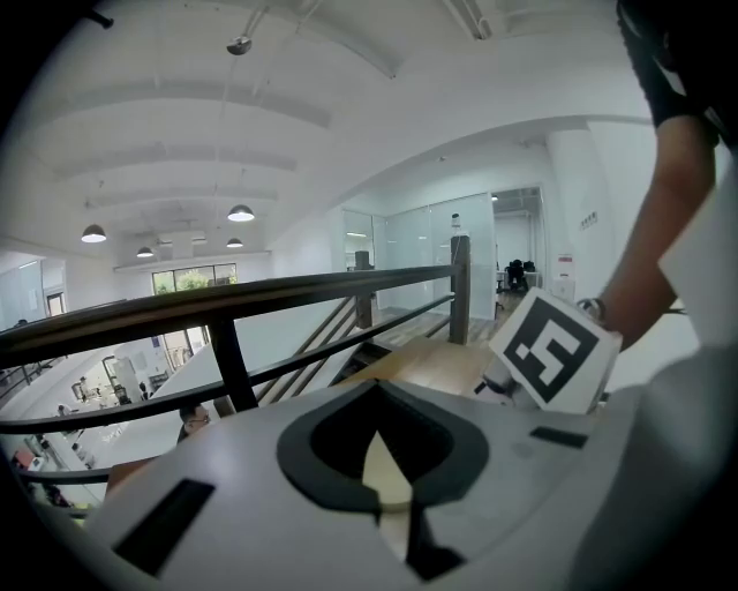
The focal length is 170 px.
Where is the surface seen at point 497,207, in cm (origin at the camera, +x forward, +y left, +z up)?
(414.8, -376.2, 256.6)

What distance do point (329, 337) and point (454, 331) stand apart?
4.757ft

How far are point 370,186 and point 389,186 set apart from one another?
1879 mm

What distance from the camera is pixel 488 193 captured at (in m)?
2.463

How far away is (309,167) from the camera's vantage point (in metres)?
2.842

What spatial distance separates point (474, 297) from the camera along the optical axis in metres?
3.023

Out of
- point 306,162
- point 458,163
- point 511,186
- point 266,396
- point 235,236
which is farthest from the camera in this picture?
point 235,236

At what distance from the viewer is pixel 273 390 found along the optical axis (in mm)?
1598

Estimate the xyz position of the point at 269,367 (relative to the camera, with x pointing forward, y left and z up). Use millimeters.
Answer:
(402, 266, -195)

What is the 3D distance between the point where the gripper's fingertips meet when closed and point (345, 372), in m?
2.204

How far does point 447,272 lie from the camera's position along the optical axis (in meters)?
1.159

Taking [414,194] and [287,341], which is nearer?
[287,341]

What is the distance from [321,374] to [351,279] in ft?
5.915

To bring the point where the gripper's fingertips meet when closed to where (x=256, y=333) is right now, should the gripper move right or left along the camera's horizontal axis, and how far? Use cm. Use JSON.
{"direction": "left", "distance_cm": 114.7}

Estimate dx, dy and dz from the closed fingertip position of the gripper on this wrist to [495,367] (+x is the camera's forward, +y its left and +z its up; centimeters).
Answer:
(0.7, -9.3, -0.6)

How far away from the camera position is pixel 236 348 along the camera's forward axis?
33.3cm

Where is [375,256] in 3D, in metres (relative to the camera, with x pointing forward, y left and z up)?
(4.095, -0.124, 0.888)

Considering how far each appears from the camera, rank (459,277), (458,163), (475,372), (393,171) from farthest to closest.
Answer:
(458,163)
(393,171)
(459,277)
(475,372)

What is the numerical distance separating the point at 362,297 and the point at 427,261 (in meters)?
1.880

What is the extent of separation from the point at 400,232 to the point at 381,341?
264.4cm

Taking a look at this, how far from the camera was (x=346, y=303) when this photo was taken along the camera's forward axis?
229.7 cm

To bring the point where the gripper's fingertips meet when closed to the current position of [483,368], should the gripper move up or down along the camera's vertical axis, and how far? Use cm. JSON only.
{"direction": "down", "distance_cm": 16.3}

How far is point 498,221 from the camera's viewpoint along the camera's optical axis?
4557 mm

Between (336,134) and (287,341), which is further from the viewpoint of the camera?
(336,134)

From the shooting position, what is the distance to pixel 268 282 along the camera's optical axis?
368mm

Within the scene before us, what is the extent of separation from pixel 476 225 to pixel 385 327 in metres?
3.093

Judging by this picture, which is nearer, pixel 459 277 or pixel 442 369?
pixel 442 369
